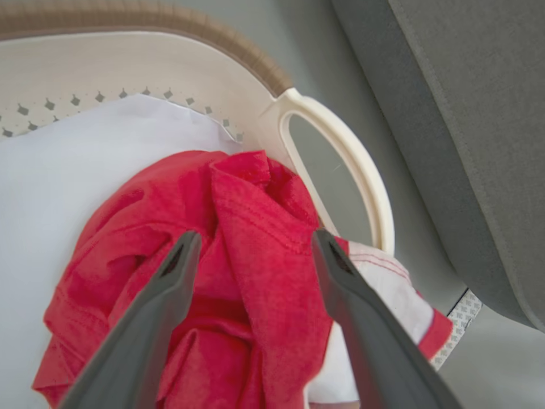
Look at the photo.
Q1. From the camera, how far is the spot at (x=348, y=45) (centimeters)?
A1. about 37.6 cm

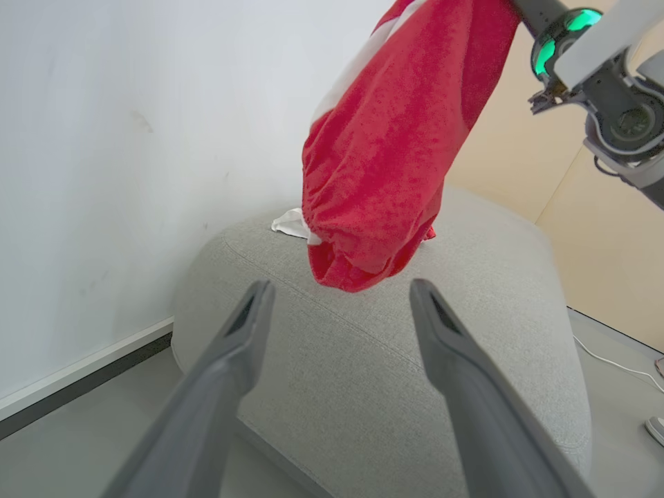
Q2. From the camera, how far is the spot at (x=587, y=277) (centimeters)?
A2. about 143.3 cm

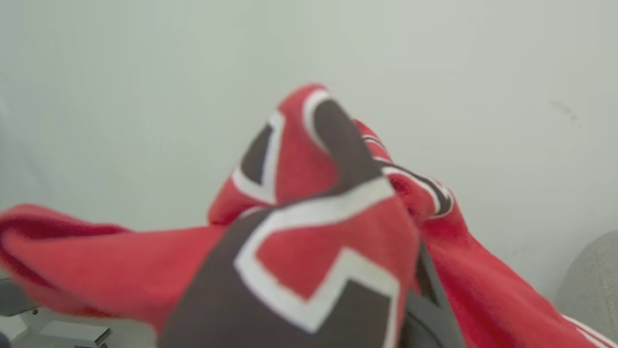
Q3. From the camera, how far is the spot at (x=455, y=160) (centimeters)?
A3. about 60.9 cm

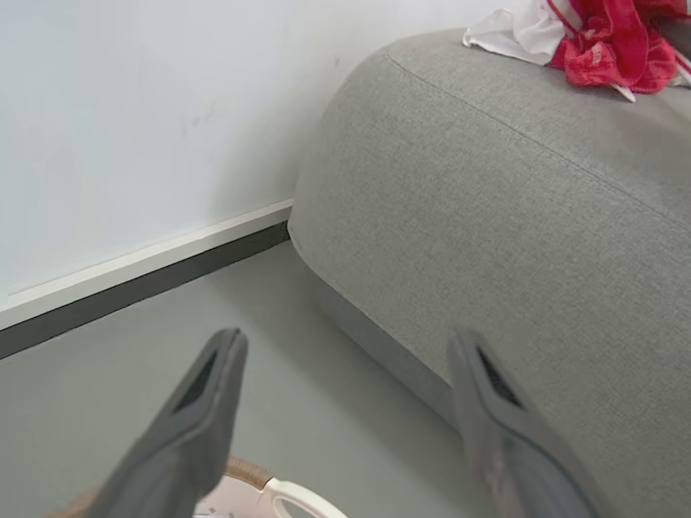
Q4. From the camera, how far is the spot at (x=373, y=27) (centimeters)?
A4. about 63.0 cm

